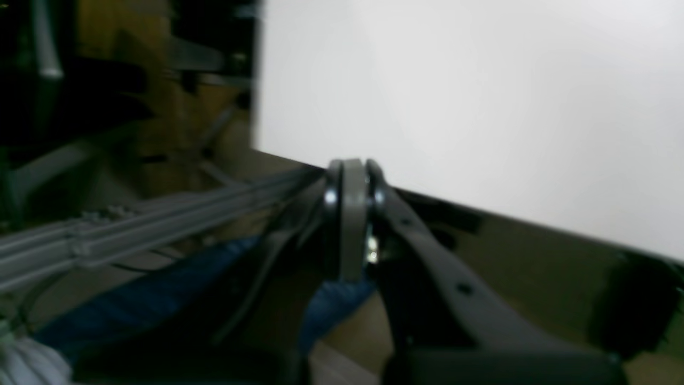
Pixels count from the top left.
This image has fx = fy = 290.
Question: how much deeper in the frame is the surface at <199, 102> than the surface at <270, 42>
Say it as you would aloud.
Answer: nine hundred thirty-four millimetres

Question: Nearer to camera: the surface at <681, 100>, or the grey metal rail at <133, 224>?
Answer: the surface at <681, 100>

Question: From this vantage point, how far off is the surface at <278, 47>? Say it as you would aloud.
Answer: two hundred thirty-eight millimetres

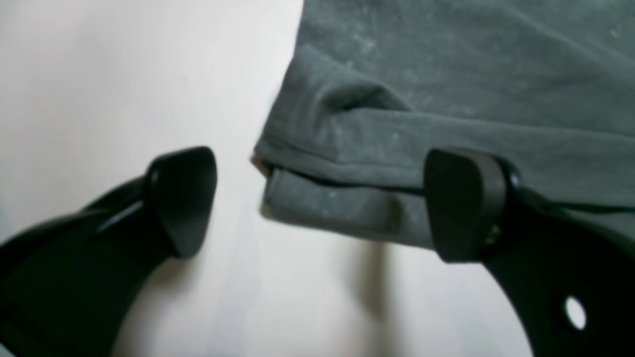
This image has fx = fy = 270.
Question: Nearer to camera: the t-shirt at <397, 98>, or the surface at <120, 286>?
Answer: the surface at <120, 286>

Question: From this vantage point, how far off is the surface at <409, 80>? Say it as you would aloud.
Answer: one hundred forty-six millimetres

